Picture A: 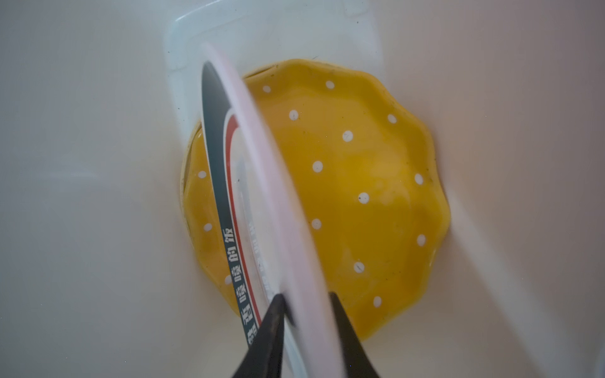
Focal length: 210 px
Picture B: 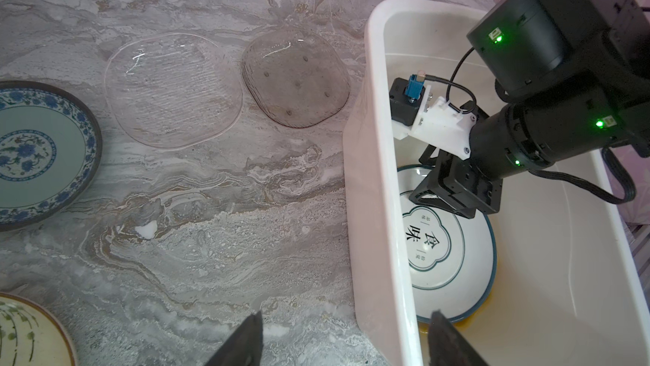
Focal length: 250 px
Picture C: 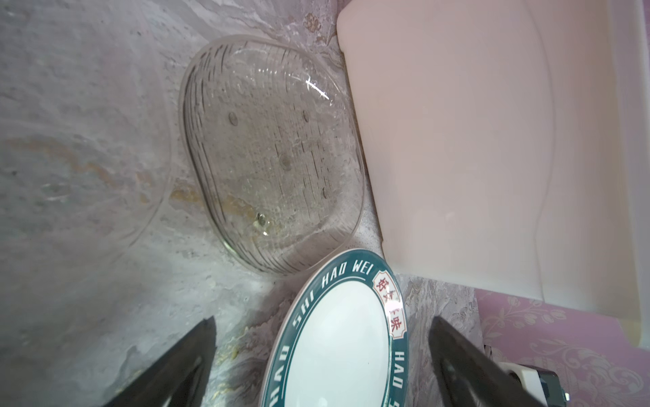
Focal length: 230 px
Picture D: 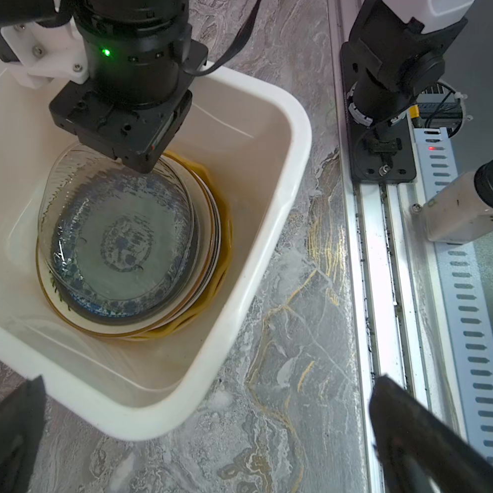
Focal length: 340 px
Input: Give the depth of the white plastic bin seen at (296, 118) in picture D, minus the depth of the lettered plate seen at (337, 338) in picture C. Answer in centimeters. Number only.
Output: 4.3
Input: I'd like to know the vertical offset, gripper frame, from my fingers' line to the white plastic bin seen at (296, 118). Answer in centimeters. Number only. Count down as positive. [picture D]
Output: -3.3
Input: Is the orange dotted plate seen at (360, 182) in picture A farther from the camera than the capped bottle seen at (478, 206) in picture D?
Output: No.
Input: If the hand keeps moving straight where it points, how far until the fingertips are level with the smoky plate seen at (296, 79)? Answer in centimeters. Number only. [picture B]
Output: 33.9
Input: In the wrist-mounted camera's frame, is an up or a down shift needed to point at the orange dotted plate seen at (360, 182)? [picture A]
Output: up
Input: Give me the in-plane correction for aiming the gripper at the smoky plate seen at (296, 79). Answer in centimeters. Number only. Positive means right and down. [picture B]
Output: (-7.4, -4.8)
